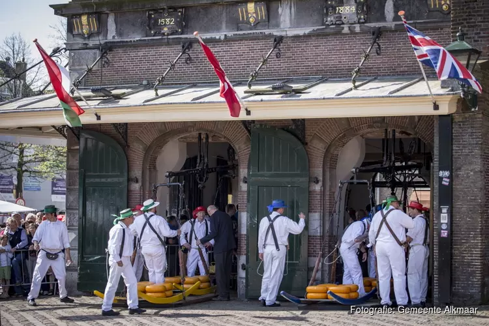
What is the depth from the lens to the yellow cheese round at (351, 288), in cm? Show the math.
Edges: (342, 284), (358, 289)
True size across the line of sight ≈ 29.9 cm
Size in pixels = √((358 - 342)² + (289 - 284)²) = 17 px
Focal length ≈ 830 px
Depth = focal length · true size / size in pixels = 830 · 29.9 / 17 = 1459.8 cm
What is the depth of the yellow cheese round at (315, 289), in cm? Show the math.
Edges: (306, 288), (327, 289)
True size across the line of sight ≈ 38.4 cm
Size in pixels = √((327 - 306)² + (289 - 288)²) = 21 px
Depth = focal length · true size / size in pixels = 830 · 38.4 / 21 = 1517.7 cm
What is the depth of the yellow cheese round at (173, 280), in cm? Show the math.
Edges: (164, 280), (180, 280)
True size across the line of sight ≈ 31.9 cm
Size in pixels = 180 - 164 = 16 px
Depth = focal length · true size / size in pixels = 830 · 31.9 / 16 = 1654.8 cm
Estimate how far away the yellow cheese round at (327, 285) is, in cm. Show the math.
Edges: (317, 284), (337, 284)
True size across the line of sight ≈ 34.4 cm
Size in pixels = 337 - 317 = 20 px
Depth = focal length · true size / size in pixels = 830 · 34.4 / 20 = 1427.6 cm
